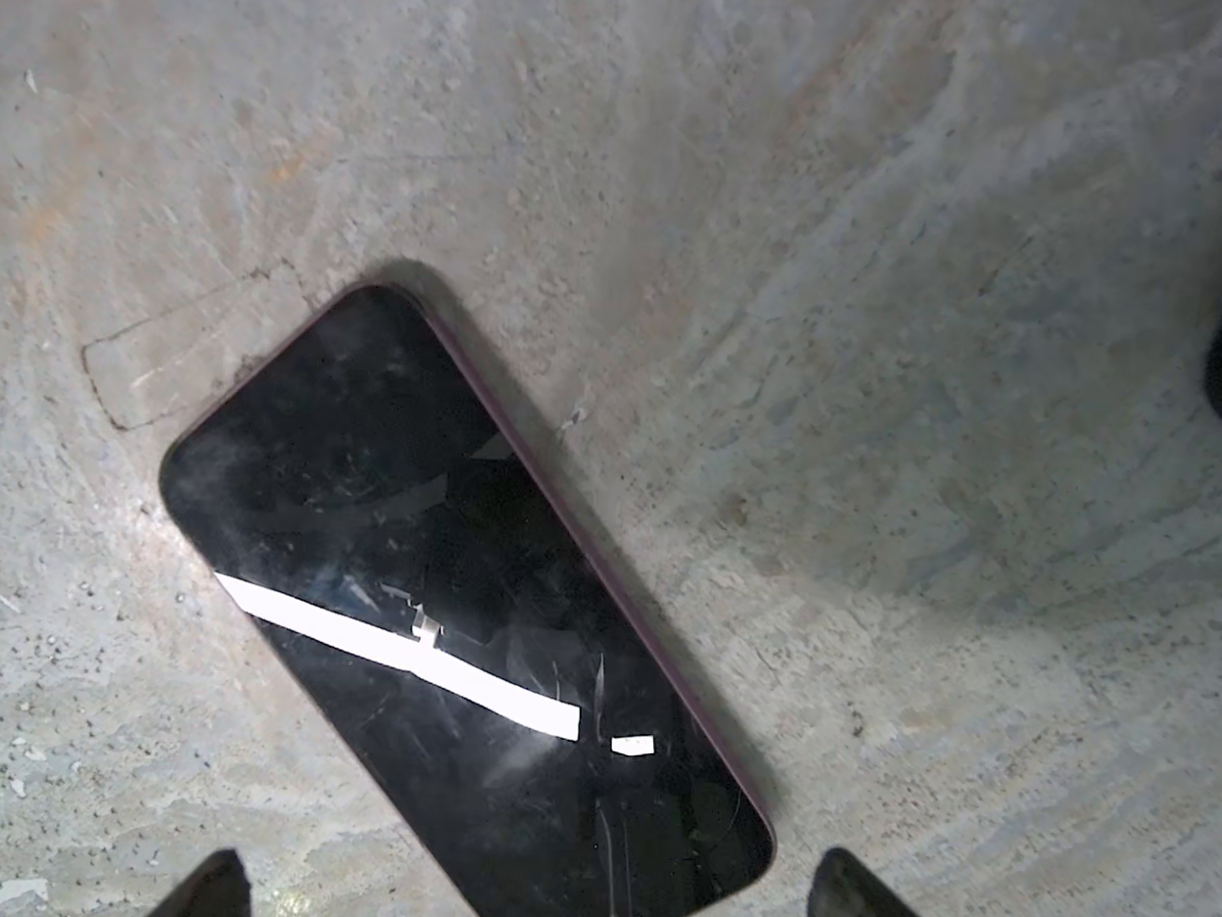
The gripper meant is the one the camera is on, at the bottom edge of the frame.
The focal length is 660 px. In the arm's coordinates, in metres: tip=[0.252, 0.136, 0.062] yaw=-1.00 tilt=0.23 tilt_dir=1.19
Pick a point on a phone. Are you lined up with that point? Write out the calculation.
Phone: at (465, 625)
Going straight down, the gripper lands at: (548, 689)
Offset right in the image ≈ -0.018 m
Offset up in the image ≈ 0.013 m
Image right, in the arm's axes = (cos(yaw), sin(yaw)) = (cos(-1.00), sin(-1.00)) = (0.540, -0.841)
Image up, in the arm's axes = (-sin(yaw), cos(yaw)) = (0.841, 0.540)
Move = offset right × image right + offset up × image up = -0.018 × (0.540, -0.841) + 0.013 × (0.841, 0.540) = (0.001, 0.022) m
New position = tip + move = (0.252, 0.136) + (0.001, 0.022) = (0.253, 0.158) m
Distance to move = √(0.001² + 0.022²) = 0.022 m
Lined up (within 0.02 m)? 0.022 ≥ 0.02, so no
